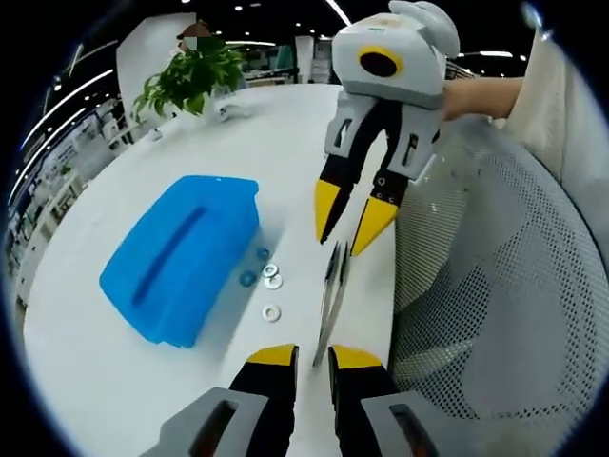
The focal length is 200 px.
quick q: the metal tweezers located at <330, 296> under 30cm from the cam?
Yes
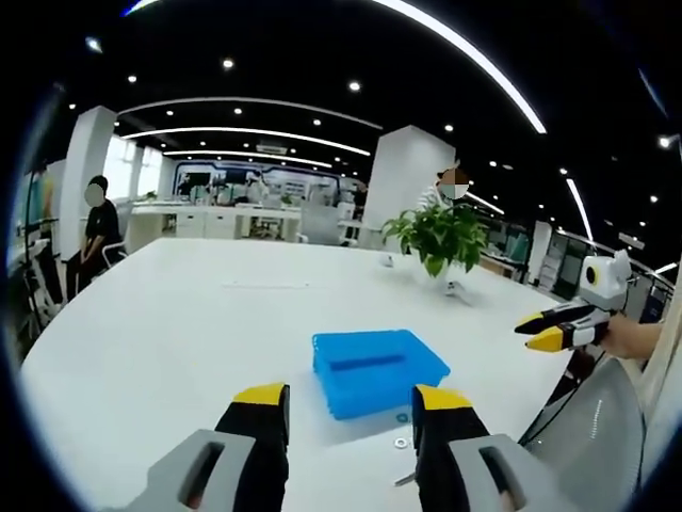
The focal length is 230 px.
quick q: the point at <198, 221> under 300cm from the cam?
Yes
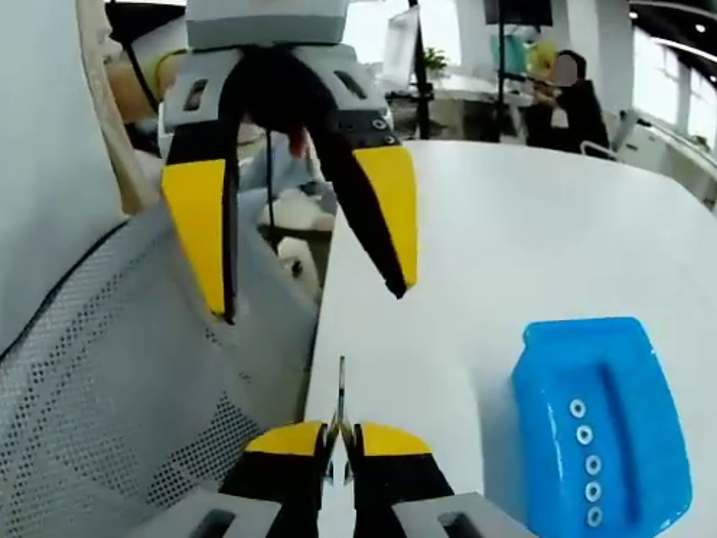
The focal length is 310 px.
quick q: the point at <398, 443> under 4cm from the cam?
No
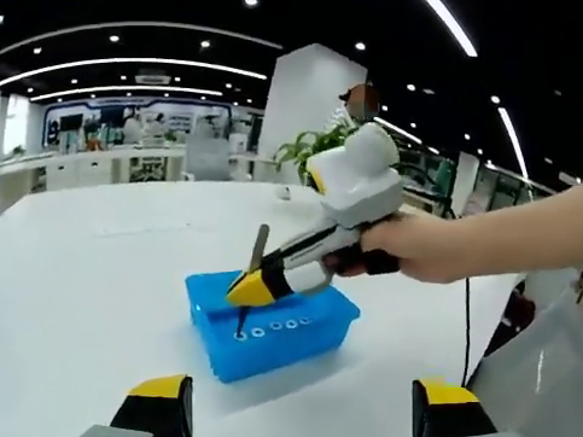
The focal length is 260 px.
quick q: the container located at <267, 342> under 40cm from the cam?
Yes
